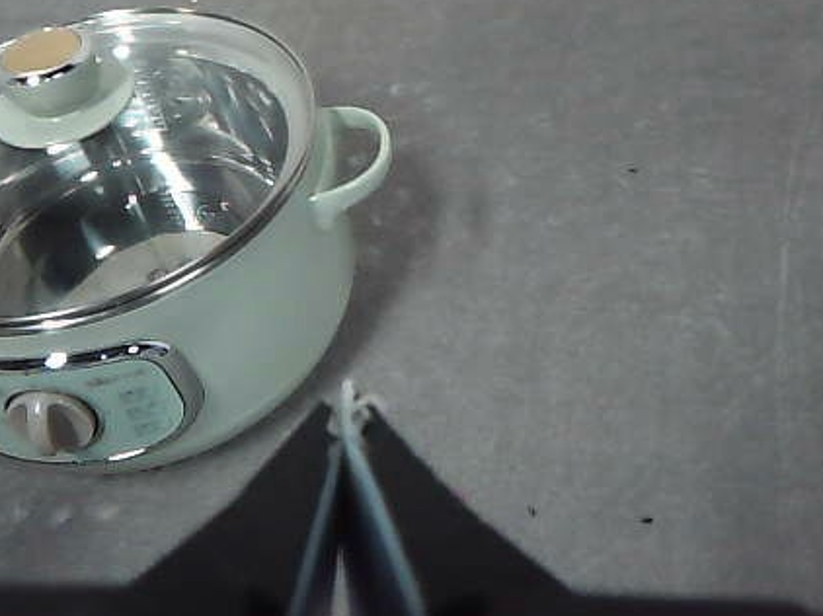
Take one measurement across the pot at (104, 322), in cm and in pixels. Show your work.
Actual span ≈ 21.7 cm
Opposite edges: (7, 42), (269, 413)
Apparent span = sqrt((269 - 7)^2 + (413 - 42)^2) = 454 px
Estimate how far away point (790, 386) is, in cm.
44.2
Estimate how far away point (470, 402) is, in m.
0.46
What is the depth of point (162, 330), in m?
0.38
